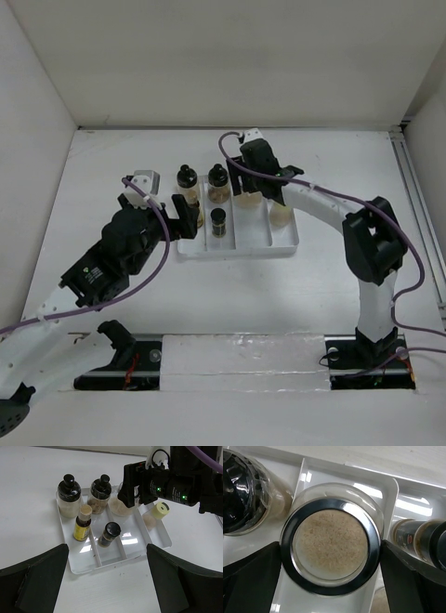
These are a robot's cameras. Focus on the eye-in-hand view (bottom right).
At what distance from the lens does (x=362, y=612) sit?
9.38 inches

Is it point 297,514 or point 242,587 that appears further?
point 297,514

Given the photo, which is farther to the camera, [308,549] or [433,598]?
[308,549]

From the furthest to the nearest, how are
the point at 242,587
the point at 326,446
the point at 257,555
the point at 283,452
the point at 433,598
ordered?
the point at 326,446 → the point at 283,452 → the point at 257,555 → the point at 242,587 → the point at 433,598

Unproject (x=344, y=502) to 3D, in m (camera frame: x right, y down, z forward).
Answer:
(0.006, -0.018, 0.128)

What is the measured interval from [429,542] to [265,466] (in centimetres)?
19.6

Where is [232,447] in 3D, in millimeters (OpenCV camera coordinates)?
(-111, -89, 214)

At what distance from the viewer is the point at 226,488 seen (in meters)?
0.118

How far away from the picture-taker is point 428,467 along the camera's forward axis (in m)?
0.238

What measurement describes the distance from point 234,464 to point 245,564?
0.066 m

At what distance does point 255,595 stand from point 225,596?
0.091 ft

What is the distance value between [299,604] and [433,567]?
18.7 centimetres

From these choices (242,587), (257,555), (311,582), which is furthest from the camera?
(311,582)

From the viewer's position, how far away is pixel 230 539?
23.9cm

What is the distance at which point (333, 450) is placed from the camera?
0.237 meters

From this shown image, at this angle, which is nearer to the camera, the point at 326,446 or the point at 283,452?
the point at 283,452

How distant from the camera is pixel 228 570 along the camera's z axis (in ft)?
0.300

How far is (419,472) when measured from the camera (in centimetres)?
23.8

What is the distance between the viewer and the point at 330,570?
0.135 m

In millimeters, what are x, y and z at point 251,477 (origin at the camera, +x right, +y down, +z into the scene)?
(-54, -34, 129)

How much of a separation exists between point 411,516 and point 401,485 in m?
0.043

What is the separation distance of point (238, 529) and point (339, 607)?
0.156m

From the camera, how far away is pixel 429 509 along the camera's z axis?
0.781 ft
